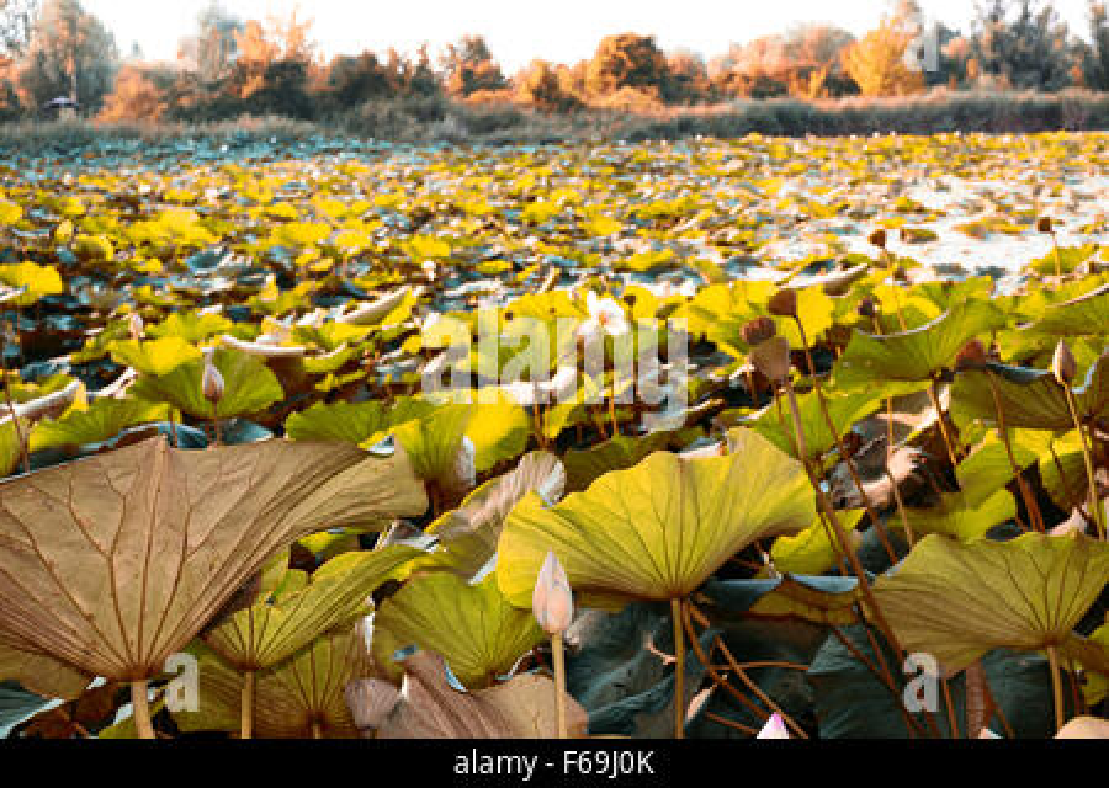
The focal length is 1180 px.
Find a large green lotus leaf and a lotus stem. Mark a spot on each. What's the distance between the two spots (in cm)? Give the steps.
Large green lotus leaf: at (659, 523), depth ≈ 153.6 cm
Lotus stem: at (839, 528), depth ≈ 155.8 cm
Offset in the image plane ≈ 23.9 cm
Depth offset = 155.8 - 153.6 = 2.2 cm
Total distance = sqrt(offset in the image plane^2 + depth offset^2) = sqrt(23.9^2 + 2.2^2) = 24.0 cm
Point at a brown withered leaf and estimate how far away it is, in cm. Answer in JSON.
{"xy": [476, 707], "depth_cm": 136.5}
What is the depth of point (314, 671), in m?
1.627
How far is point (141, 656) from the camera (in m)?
1.392
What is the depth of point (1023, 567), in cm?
145.8
